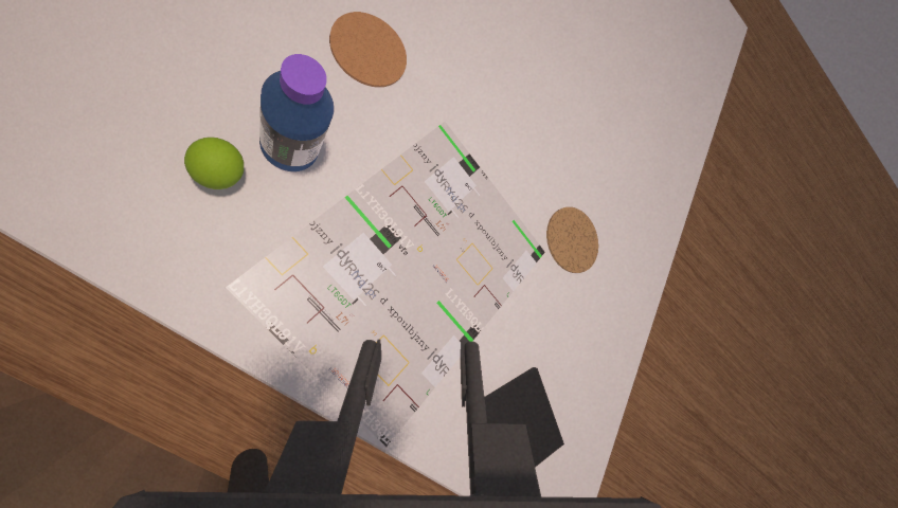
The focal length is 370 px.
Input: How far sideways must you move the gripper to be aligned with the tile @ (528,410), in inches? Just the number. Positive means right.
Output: 4.1
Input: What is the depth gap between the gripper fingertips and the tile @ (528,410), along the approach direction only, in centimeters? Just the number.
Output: 19.6
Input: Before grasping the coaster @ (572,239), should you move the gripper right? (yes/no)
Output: Yes
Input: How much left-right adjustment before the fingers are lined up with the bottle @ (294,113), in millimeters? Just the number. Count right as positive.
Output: -103
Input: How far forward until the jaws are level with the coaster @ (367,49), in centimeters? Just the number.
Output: 35.3
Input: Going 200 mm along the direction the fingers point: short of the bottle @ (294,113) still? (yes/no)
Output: No
